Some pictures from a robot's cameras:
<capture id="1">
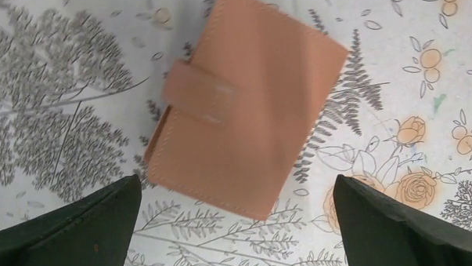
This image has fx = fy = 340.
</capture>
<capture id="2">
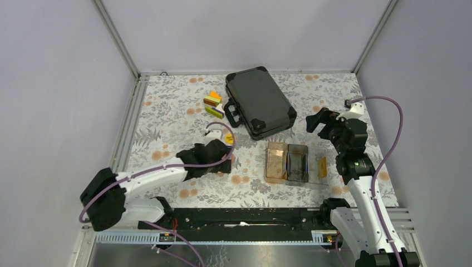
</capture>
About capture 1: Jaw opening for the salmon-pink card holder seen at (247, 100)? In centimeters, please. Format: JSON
{"answer_cm": 8}
